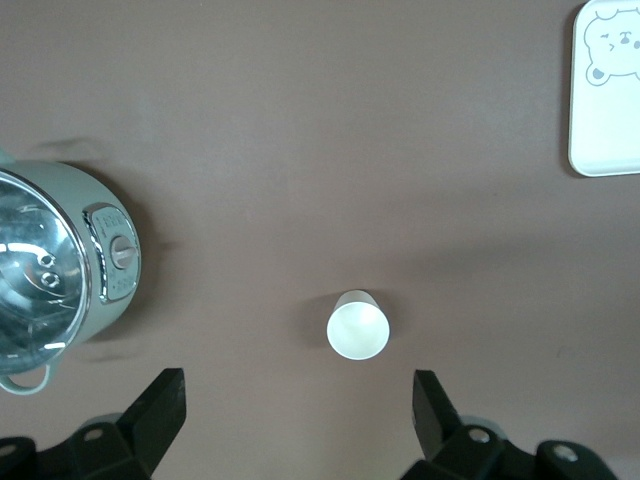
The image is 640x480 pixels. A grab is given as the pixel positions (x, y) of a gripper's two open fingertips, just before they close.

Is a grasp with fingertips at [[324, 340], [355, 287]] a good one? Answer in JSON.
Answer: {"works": true}

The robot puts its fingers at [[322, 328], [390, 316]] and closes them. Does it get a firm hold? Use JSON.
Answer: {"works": true}

